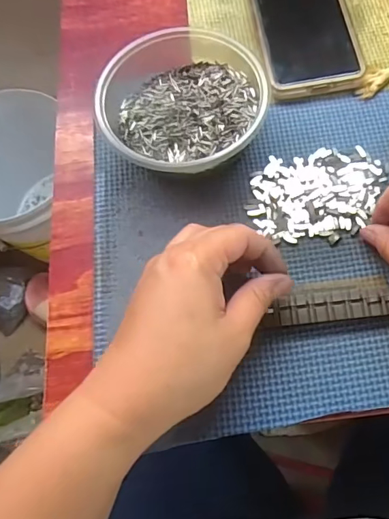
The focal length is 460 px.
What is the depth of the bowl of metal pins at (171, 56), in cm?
32.8
